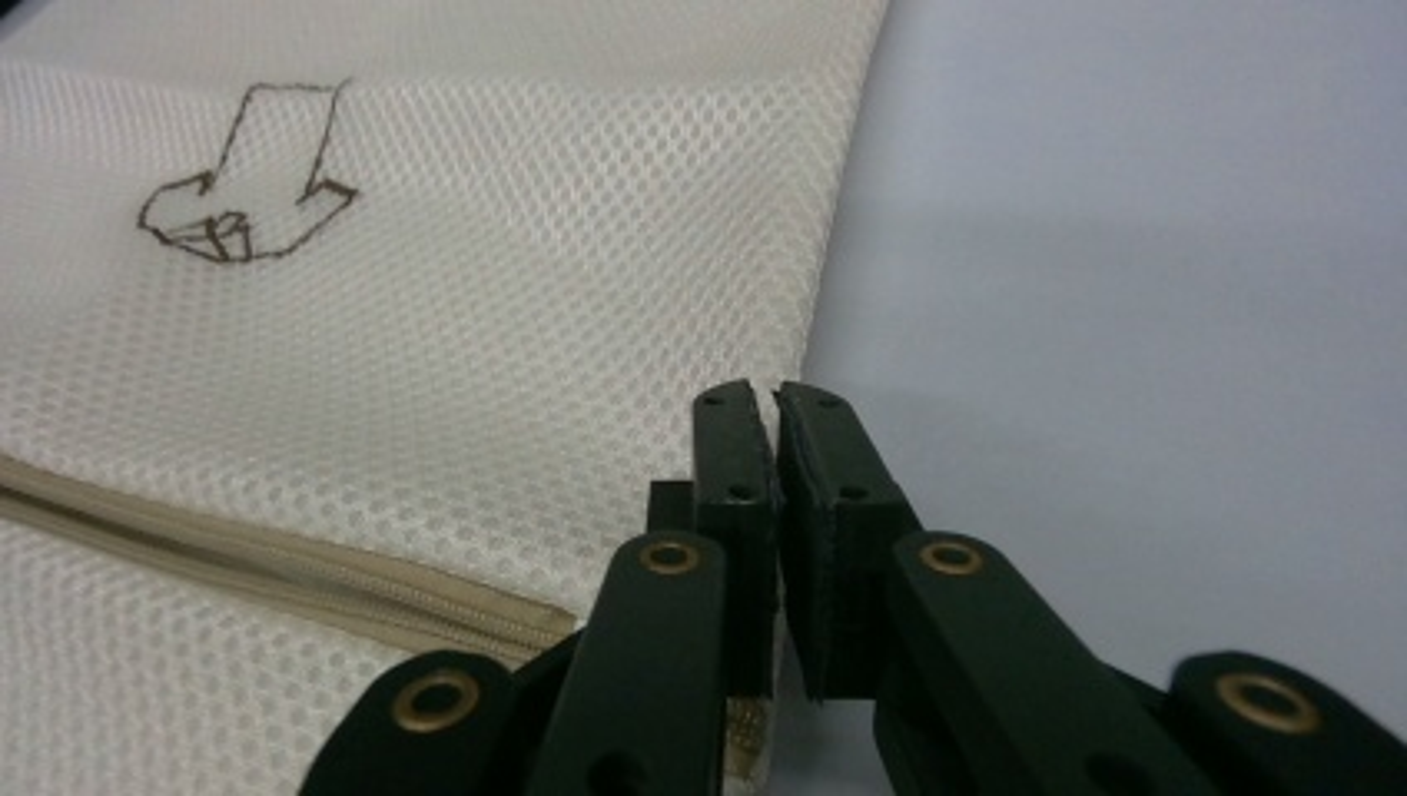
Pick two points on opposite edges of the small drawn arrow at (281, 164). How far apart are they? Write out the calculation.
Physical span ~ 5.4 cm
Edge pixels: (199, 254), (337, 106)
Span in the image = sqrt((337 - 199)**2 + (254 - 106)**2) = 202 px
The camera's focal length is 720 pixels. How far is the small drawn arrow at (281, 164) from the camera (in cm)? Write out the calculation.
Distance from the camera = focal length * physical span / span in the image = 720 * 5.4 / 202 = 19.2 cm
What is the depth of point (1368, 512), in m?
0.11
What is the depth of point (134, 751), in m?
0.10
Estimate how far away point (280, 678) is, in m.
0.10
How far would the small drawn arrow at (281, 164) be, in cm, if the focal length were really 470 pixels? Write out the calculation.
Distance from the camera = focal length * physical span / span in the image = 470 * 5.4 / 202 = 12.6 cm
